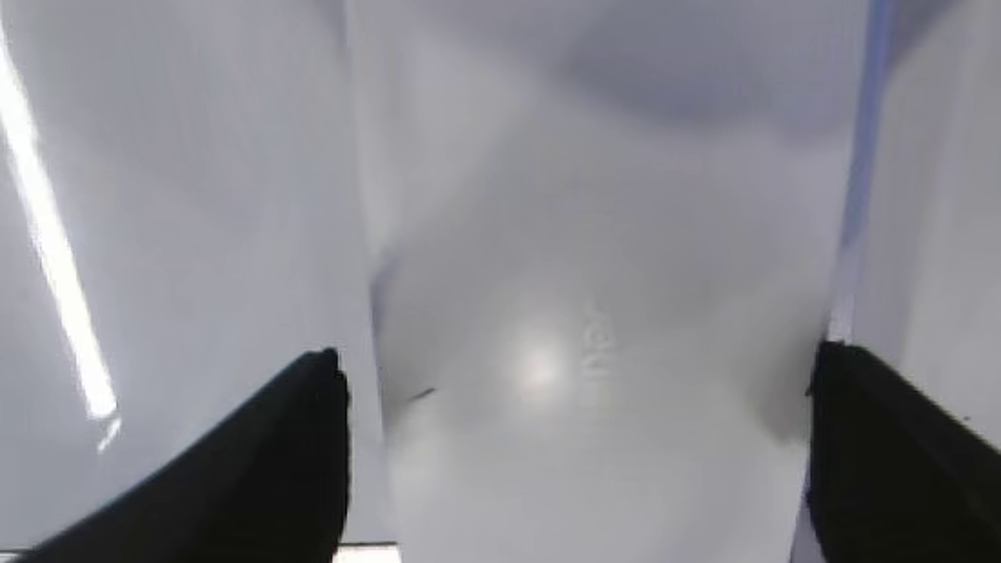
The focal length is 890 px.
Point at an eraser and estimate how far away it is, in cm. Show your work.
Position in the image: (598, 233)
Edges: (369, 230), (840, 230)
Apparent span = 840 − 369 = 471 px
True span ≈ 6.0 cm
Distance = focal length × true span / apparent span = 890 × 6.0 / 471 = 11.3 cm
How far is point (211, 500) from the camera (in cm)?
8.2
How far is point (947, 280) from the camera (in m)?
0.167
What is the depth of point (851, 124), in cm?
10.8
